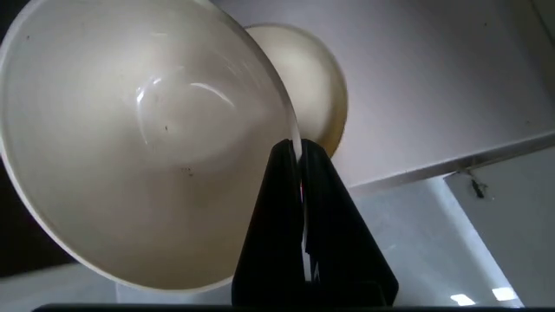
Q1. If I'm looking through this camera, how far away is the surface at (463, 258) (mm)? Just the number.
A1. 533

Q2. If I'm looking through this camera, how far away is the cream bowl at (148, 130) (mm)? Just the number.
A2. 186

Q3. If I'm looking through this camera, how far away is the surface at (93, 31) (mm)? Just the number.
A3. 147

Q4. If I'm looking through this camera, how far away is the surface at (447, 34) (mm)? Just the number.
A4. 214

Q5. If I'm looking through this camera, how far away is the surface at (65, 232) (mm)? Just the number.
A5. 152

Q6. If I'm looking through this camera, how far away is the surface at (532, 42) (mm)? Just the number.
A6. 194

